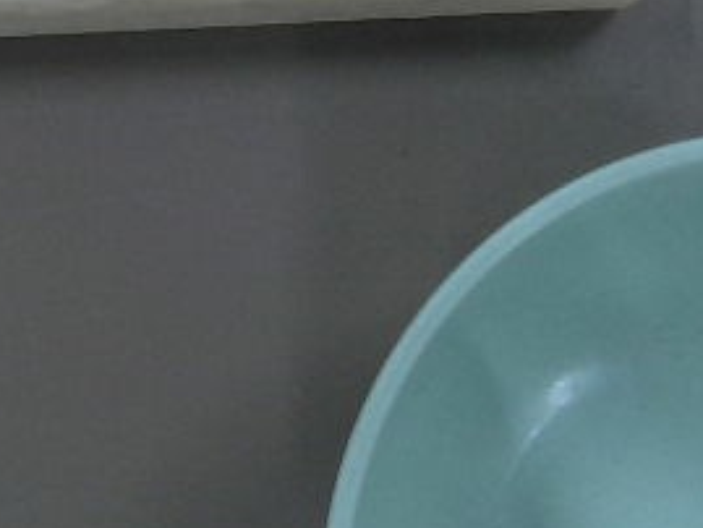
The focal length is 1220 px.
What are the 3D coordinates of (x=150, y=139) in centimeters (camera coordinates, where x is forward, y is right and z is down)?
(22.2, -3.7, -2.3)

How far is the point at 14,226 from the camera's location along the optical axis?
21.8 cm

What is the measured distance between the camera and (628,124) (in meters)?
0.238

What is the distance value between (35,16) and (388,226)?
0.247 feet

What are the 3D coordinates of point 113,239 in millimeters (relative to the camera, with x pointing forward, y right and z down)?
(221, -44, -4)

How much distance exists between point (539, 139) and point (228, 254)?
63 mm

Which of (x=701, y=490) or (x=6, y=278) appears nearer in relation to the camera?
(x=6, y=278)

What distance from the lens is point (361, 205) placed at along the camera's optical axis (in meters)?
0.229

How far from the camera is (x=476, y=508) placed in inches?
9.00

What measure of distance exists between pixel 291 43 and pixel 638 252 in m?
0.073

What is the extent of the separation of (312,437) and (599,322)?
57 millimetres

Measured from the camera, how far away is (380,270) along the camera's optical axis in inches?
9.03

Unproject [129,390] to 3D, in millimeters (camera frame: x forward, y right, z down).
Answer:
(221, -41, 23)

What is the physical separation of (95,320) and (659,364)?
106mm

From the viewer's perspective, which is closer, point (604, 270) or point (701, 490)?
point (604, 270)

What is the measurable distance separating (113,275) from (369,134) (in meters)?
0.055

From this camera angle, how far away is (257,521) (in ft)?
0.738

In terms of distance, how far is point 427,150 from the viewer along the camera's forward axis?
23.1 centimetres

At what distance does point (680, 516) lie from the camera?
0.238m

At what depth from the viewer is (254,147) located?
0.226m

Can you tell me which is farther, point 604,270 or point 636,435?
point 636,435
